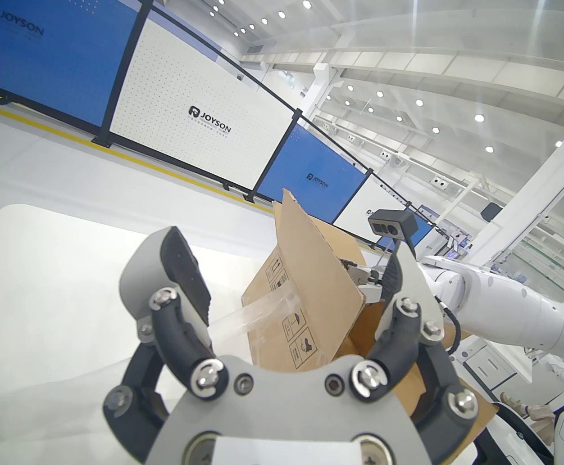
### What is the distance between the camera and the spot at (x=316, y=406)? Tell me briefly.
About 0.06 m from the camera.

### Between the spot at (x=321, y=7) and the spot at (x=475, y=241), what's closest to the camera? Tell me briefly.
The spot at (x=475, y=241) is the nearer one.

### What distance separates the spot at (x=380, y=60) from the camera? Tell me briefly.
The camera is 7.62 m from the spot at (x=380, y=60).

